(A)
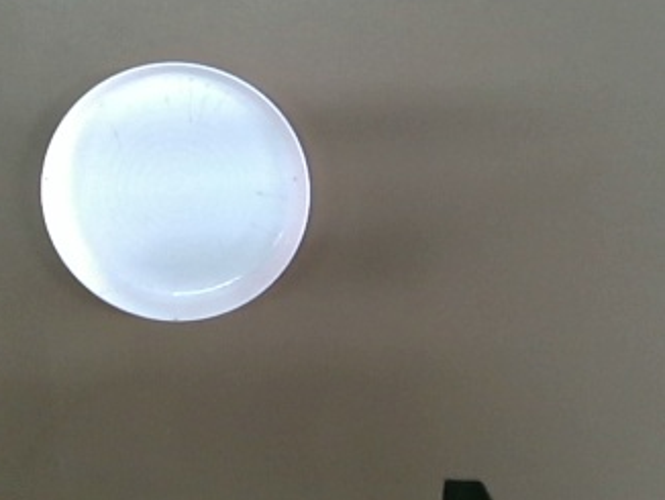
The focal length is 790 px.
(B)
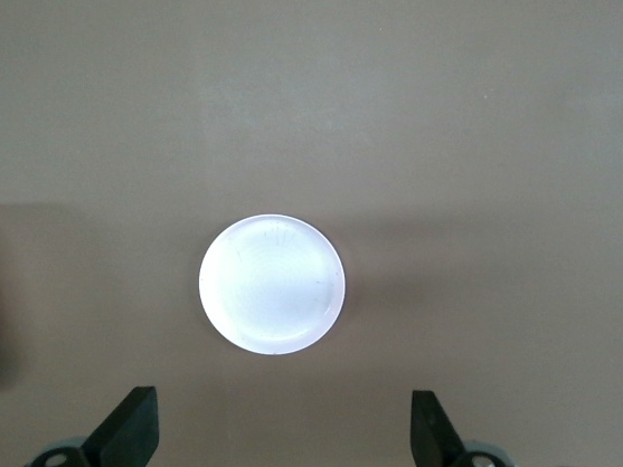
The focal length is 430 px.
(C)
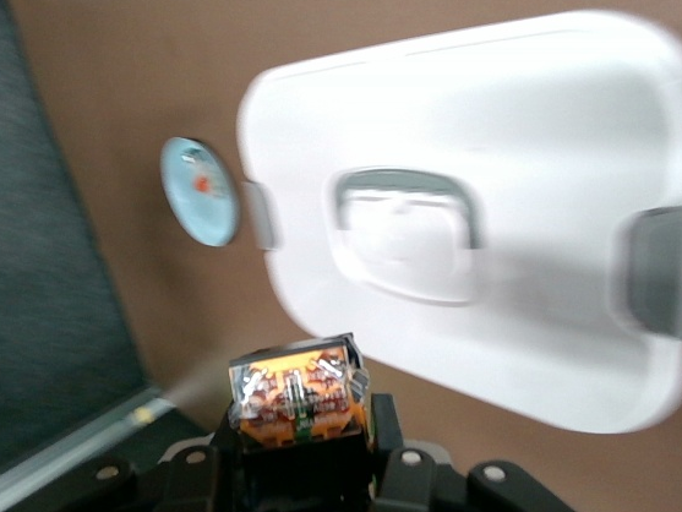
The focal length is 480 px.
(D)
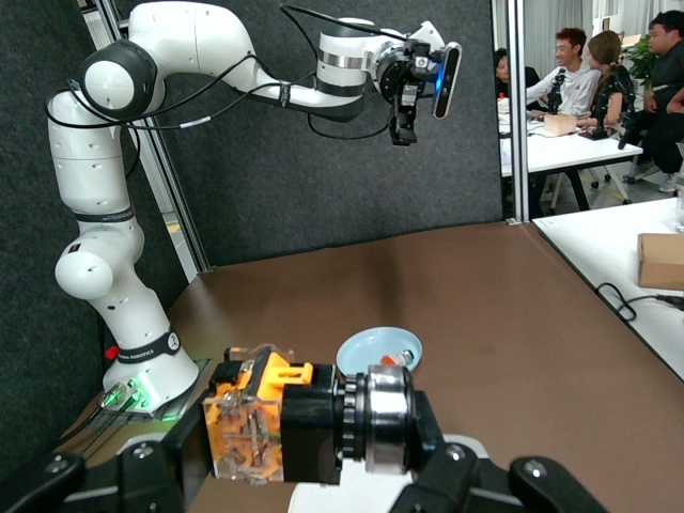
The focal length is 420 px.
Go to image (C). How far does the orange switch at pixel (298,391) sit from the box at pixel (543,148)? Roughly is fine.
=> Looks like 18 cm.
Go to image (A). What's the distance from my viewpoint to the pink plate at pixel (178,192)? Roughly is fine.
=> It's 56 cm away.
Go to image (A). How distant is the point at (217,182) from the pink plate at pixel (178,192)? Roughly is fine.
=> That's roughly 3 cm.
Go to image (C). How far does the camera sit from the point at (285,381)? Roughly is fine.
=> Estimated at 13 cm.
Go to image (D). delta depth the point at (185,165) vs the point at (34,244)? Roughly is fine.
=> It's 58 cm deeper.
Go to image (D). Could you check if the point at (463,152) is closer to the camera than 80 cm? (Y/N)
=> N
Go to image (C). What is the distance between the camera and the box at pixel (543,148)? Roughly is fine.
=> Around 23 cm.
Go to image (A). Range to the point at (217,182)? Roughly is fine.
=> Roughly 56 cm.
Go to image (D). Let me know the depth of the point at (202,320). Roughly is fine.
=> 122 cm or so.
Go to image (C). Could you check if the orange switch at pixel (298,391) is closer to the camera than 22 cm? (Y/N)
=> Y
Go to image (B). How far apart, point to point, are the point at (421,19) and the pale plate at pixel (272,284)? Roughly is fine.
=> Roughly 37 cm.
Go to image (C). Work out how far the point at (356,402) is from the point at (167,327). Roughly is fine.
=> Around 114 cm, point to point.
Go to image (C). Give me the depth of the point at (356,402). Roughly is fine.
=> Close to 13 cm.
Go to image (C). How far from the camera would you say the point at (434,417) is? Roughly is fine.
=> It's 61 cm away.
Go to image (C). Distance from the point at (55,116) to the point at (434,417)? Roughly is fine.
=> Best guess: 114 cm.
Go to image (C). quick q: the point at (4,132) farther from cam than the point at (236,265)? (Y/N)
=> Y
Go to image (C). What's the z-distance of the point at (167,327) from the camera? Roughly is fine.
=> Somewhere near 118 cm.
